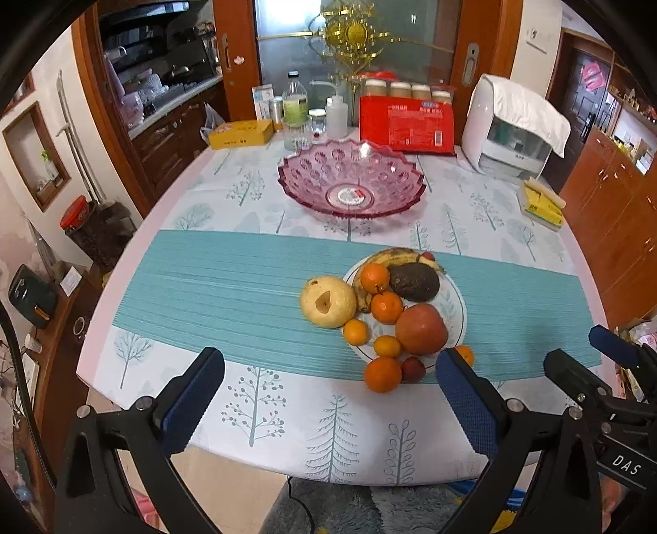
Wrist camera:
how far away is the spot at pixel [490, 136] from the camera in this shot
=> 18.8 inches
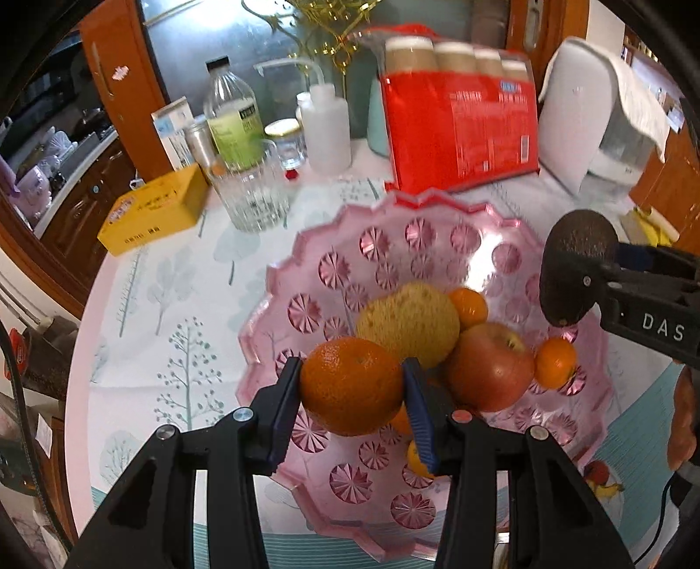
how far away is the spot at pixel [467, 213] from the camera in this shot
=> 8.5 inches
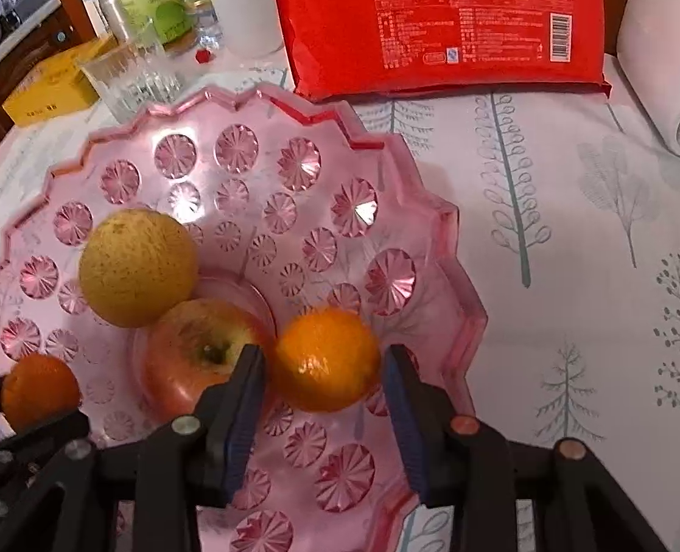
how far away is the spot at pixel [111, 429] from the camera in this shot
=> 6.6 inches
